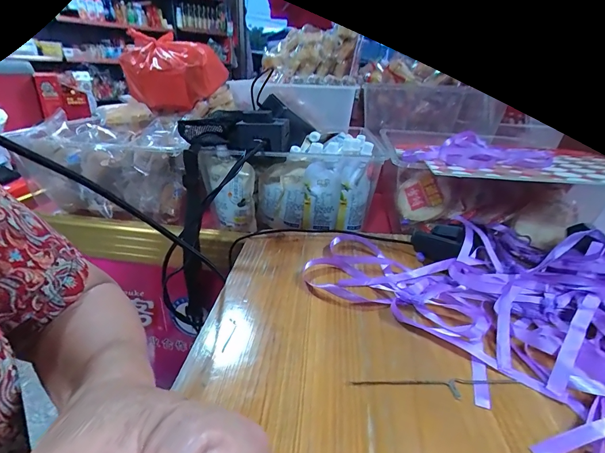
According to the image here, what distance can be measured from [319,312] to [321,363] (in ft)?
0.201

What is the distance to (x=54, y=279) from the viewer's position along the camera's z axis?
0.777 ft

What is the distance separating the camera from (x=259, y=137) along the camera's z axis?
503 mm

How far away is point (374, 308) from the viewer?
1.047 ft

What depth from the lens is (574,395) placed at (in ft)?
0.766

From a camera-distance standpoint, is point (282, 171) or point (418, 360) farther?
point (282, 171)

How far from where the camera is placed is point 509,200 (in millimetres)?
477

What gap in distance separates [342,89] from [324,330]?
0.658 m

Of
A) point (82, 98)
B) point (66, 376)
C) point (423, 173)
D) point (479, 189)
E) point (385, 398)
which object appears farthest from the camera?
point (82, 98)

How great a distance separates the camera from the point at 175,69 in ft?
2.458

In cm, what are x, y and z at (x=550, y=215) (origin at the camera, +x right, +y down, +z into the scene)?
(36.5, -1.6, 49.2)

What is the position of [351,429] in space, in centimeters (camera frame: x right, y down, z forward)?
(3.1, 12.9, 21.3)

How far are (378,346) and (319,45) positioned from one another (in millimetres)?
980

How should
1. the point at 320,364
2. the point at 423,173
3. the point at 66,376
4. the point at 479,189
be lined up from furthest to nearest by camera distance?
the point at 423,173 > the point at 479,189 > the point at 320,364 > the point at 66,376

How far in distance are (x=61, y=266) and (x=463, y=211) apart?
480mm

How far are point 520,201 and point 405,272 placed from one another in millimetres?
244

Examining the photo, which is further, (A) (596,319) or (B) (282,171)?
(B) (282,171)

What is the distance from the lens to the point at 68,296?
0.246 metres

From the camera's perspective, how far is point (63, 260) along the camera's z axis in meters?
0.245

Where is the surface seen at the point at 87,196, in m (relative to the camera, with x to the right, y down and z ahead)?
(-0.370, -0.052, 0.576)

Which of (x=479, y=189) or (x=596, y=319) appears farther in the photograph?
(x=479, y=189)

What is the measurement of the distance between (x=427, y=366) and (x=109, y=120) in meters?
0.754

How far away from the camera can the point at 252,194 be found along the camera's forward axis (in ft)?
1.748
